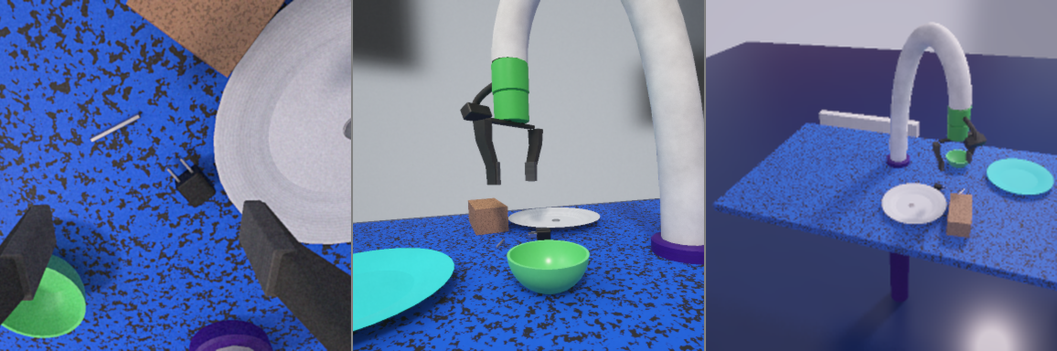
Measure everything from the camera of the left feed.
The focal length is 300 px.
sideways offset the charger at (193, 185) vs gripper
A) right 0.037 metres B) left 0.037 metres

A)

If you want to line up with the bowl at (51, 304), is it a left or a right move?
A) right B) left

B)

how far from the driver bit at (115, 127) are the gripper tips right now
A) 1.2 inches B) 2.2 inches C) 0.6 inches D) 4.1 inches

D)

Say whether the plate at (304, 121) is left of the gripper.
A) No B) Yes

A)

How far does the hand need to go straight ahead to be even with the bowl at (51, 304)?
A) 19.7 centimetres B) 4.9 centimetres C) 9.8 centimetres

C)

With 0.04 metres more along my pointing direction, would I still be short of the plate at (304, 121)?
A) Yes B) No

A)

